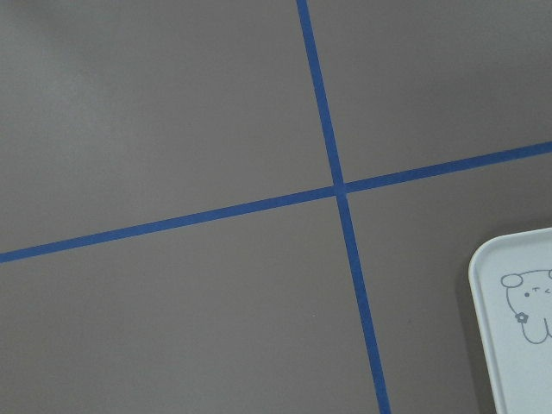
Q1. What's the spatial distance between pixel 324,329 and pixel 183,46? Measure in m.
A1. 0.317 m.

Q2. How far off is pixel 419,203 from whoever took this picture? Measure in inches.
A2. 14.7 in.

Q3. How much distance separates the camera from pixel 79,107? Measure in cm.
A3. 42.4 cm.

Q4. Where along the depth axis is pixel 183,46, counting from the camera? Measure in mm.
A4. 414 mm.

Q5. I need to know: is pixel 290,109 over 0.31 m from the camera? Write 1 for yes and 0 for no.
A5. 1

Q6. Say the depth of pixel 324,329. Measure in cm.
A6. 37.7 cm.

